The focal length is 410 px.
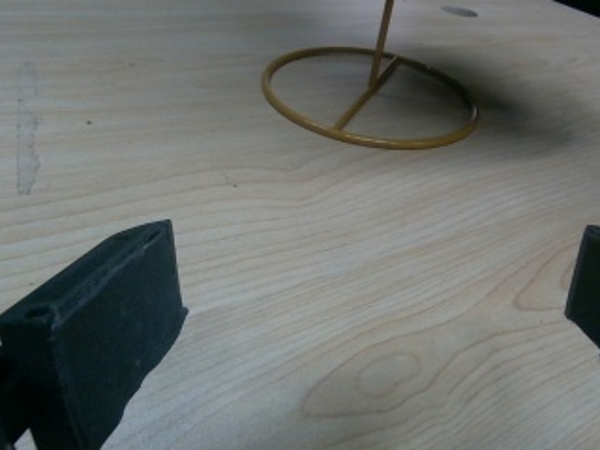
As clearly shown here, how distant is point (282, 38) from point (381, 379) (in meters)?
0.336

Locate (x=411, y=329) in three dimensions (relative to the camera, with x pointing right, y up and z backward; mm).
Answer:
(42, -39, -150)

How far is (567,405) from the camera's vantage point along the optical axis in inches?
5.10

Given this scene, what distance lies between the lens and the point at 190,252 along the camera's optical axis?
0.174m

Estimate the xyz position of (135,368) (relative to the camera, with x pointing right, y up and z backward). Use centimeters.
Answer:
(-3.0, -2.6, -7.6)

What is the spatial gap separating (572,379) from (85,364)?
0.153 metres

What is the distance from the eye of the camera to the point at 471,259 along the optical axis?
18.1cm

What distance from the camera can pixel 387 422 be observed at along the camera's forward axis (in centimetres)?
12.4

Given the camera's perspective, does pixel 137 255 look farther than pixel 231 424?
No

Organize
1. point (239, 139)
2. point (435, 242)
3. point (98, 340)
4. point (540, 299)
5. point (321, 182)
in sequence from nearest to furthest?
point (98, 340) < point (540, 299) < point (435, 242) < point (321, 182) < point (239, 139)

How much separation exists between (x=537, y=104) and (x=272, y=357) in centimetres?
31.4

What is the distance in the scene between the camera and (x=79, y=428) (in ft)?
0.203

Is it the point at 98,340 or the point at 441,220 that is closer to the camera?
the point at 98,340

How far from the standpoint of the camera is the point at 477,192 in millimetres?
221

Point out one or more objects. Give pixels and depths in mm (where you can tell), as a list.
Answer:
- thin gold ring-footed stand [370, 100]
- pale wooden table [332, 282]: 166 mm

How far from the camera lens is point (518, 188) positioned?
0.228 meters

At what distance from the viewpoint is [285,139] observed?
248 mm

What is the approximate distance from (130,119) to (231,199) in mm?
99
